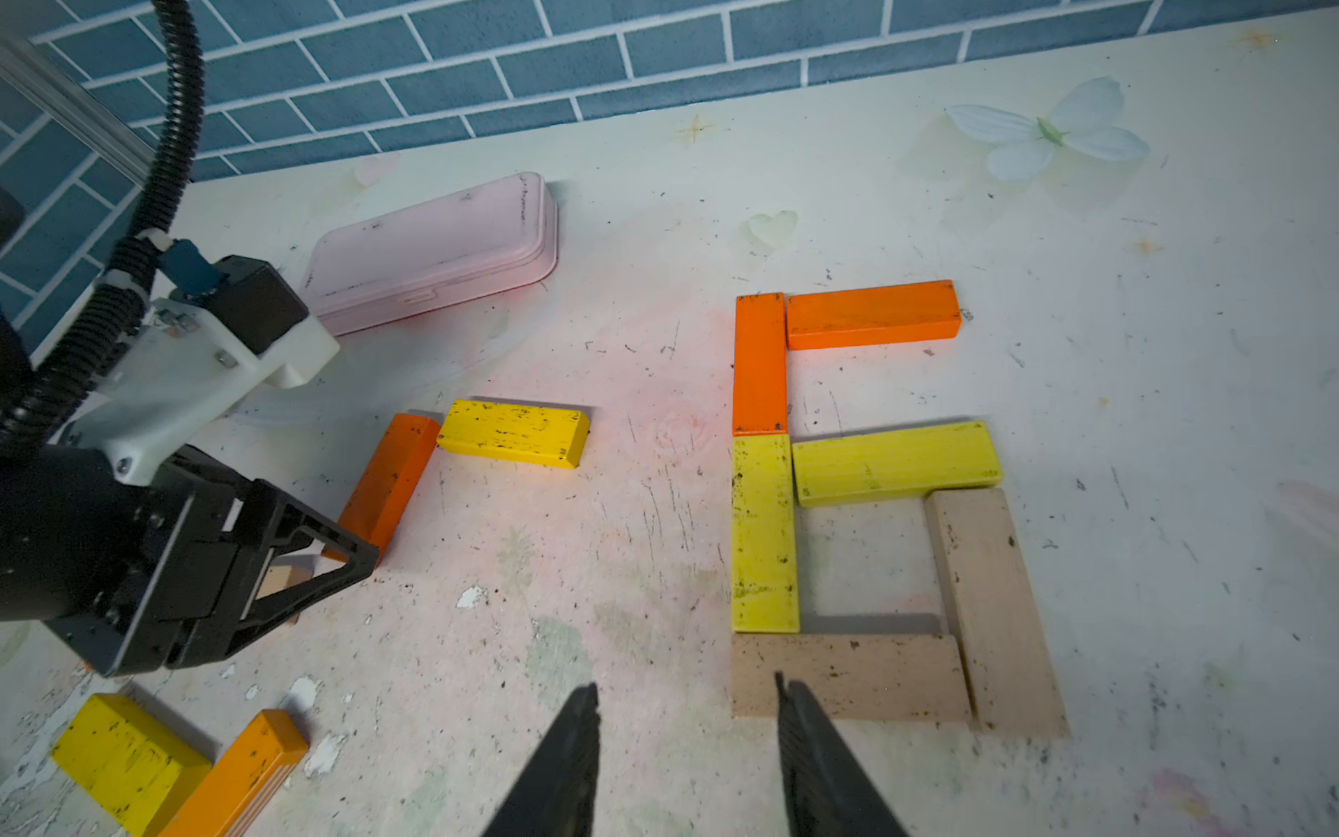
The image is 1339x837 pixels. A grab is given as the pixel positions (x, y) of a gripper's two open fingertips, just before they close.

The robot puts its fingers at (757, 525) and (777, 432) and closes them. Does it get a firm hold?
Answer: No

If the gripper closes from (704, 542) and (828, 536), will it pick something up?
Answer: Yes

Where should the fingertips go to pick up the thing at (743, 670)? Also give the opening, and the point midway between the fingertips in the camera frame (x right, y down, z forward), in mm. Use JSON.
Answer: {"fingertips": [[845, 545], [877, 409]], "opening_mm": 72, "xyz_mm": [93, 18, 235]}

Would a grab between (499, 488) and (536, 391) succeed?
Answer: Yes

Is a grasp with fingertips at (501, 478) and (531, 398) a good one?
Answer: Yes

